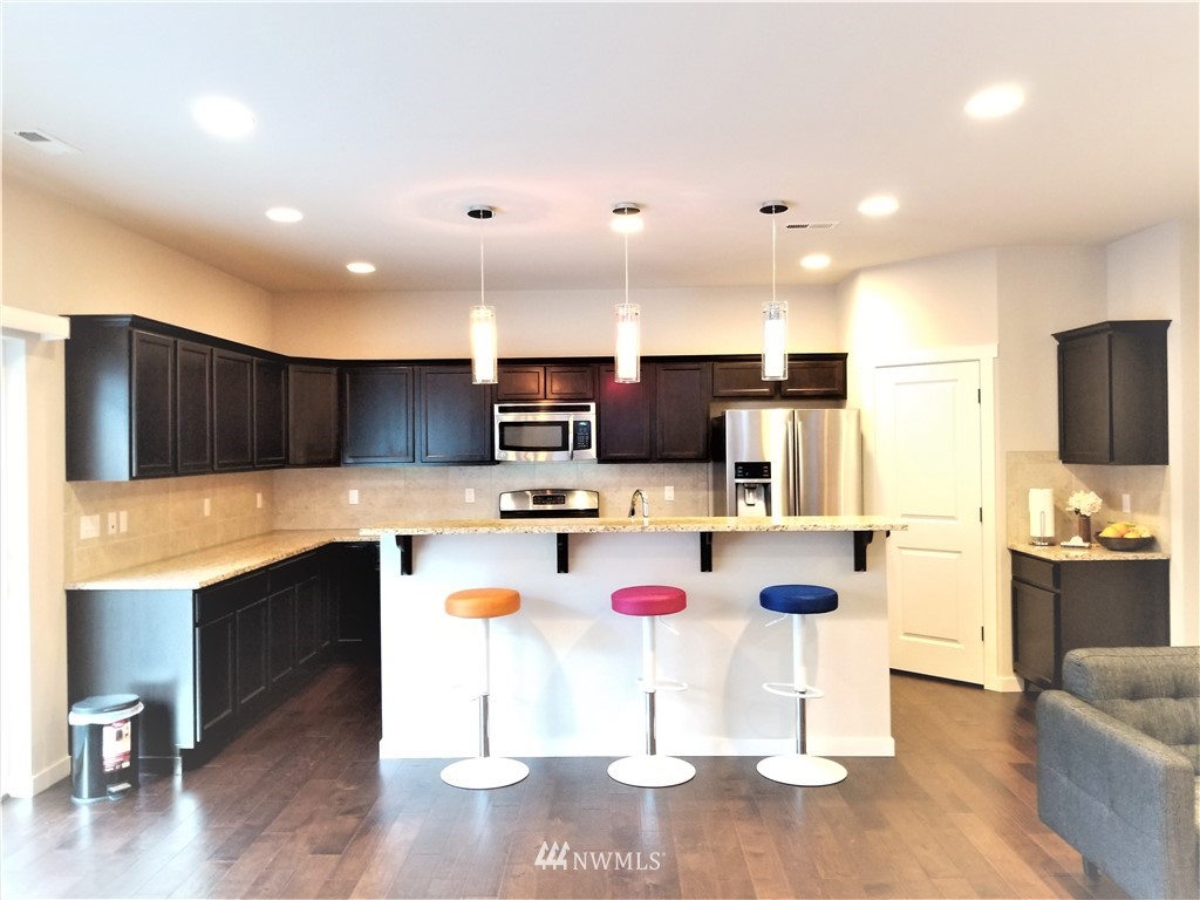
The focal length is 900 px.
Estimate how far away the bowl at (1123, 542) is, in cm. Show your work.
Opposite edges: (1097, 541), (1156, 542)
True size ≈ 33.5 cm
Size in the image = √((1156 − 1097)² + (542 − 541)²) = 59 px
Depth = focal length × true size ÷ size in the image = 900 × 33.5 ÷ 59 = 511.0 cm
